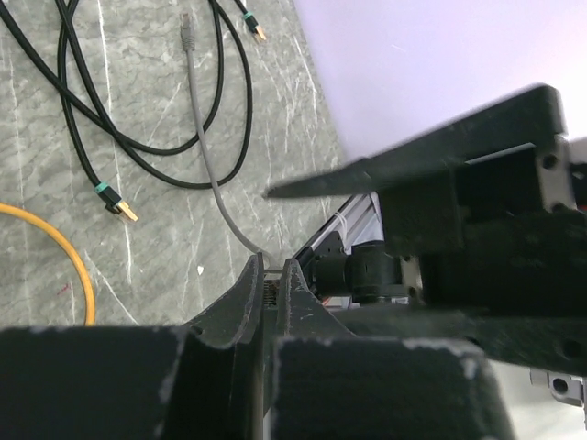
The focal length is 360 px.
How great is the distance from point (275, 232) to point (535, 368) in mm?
389

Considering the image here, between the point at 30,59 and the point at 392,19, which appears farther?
the point at 392,19

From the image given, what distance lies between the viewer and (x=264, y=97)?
52.5 cm

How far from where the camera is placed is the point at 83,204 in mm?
298

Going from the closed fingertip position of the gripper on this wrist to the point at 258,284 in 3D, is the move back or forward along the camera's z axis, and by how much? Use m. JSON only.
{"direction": "back", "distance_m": 0.041}

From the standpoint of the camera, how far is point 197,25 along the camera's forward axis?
17.02 inches

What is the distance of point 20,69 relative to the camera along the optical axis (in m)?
0.273

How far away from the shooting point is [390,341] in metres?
0.033

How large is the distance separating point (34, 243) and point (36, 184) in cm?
4.5

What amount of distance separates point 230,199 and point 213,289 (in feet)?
0.365

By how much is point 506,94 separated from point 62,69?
61.2cm

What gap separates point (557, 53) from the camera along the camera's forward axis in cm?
52.4

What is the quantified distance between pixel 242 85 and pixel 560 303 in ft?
1.462

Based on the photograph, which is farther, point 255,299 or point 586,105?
point 586,105

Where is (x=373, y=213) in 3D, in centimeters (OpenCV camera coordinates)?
(17.9, -2.0, 78.8)

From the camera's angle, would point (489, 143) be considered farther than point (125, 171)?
No

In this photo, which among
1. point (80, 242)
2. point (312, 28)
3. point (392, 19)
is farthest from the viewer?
point (312, 28)

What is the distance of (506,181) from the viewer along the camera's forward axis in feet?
0.488

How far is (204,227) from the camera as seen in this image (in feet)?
1.317

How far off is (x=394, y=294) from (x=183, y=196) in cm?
28.4

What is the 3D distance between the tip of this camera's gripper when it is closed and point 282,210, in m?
0.375

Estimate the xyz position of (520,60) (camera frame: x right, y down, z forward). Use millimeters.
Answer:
(352, -250, 547)

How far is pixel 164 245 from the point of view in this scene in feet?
1.167

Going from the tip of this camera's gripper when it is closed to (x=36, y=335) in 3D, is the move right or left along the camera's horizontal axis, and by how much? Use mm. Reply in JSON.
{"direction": "left", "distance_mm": 18}

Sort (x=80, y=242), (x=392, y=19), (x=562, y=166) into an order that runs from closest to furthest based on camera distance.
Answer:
(x=562, y=166) < (x=80, y=242) < (x=392, y=19)

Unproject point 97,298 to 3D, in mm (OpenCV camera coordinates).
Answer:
(-162, 64, 297)

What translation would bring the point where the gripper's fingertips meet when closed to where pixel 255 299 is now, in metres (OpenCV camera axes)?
(-0.004, 0.003, -0.053)
